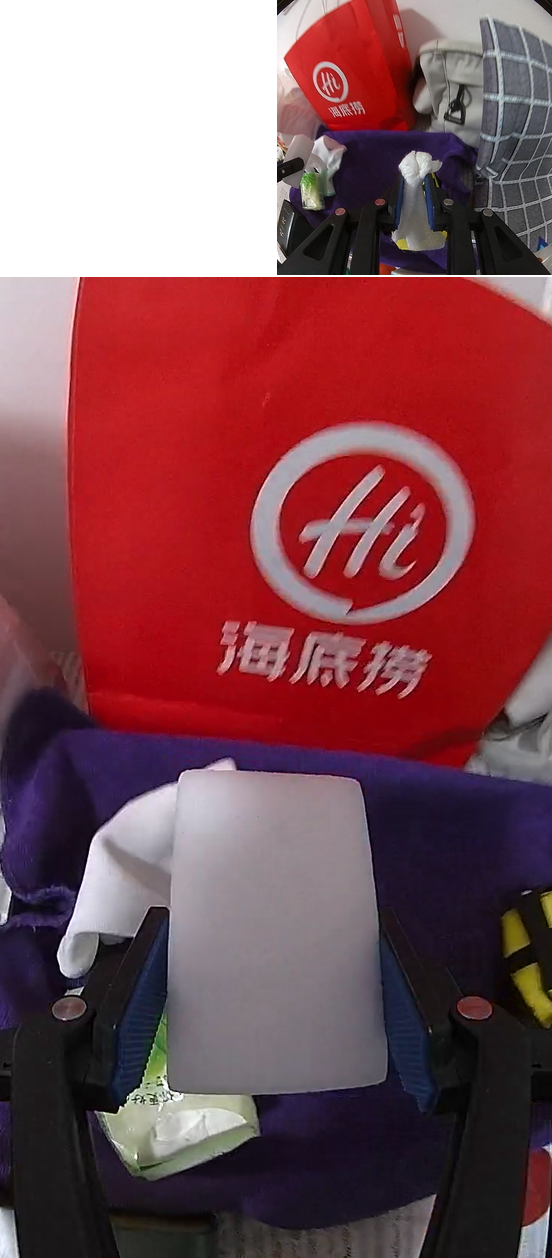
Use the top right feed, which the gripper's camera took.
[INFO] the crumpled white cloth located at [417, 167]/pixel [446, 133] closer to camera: crumpled white cloth located at [417, 167]
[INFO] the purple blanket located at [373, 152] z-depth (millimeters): 250
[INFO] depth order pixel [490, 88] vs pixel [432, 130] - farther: pixel [432, 130]
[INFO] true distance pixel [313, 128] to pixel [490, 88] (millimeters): 394
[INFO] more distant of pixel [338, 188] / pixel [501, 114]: pixel [338, 188]
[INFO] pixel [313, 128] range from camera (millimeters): 281
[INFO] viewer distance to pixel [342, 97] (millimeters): 201
